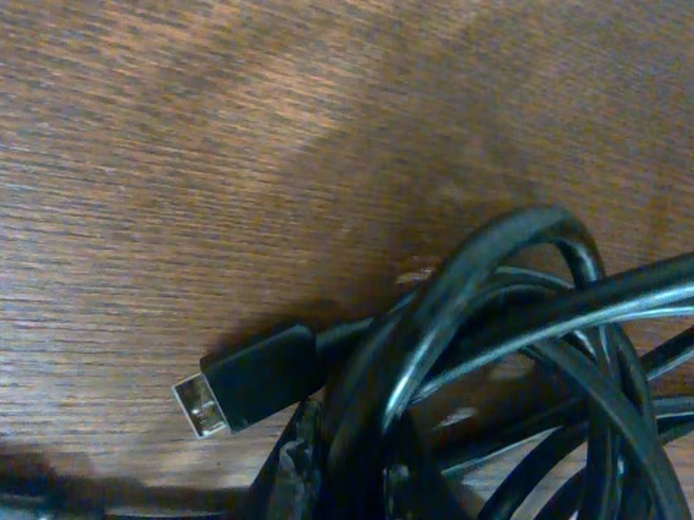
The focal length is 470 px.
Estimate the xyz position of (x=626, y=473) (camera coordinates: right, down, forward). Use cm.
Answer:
(6.4, 4.9, 10.5)

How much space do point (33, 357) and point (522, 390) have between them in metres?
0.107

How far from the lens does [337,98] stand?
3.54 inches

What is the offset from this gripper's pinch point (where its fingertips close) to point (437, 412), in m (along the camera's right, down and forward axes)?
(0.019, 0.003, 0.017)

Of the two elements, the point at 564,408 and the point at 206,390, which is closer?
the point at 206,390

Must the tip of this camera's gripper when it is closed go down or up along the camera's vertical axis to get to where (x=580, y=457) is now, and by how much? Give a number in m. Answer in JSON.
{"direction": "down", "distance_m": 0.021}

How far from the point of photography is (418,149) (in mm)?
96

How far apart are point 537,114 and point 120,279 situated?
92 mm

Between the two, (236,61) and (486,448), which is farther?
(486,448)

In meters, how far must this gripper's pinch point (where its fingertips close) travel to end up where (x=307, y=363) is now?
0.017

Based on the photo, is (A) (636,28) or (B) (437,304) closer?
(B) (437,304)

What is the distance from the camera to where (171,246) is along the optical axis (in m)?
0.089

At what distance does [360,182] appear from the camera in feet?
0.311

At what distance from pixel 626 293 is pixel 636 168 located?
1.87 inches

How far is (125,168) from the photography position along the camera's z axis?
8.4cm

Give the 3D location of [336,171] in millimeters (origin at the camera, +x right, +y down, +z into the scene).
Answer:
(-2, -18, 93)

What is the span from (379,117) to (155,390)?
70mm

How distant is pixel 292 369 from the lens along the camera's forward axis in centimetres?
9.8

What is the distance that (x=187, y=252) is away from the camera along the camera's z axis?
9.0cm

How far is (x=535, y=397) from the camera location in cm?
11.8

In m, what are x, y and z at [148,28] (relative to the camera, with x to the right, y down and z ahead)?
(-0.033, -0.039, 0.080)

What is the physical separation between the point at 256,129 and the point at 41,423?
6.9 centimetres

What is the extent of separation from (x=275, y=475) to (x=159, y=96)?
6.5 centimetres

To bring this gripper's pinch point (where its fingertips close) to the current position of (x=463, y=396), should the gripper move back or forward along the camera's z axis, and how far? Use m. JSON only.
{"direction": "forward", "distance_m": 0.018}

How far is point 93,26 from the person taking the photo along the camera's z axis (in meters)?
0.078
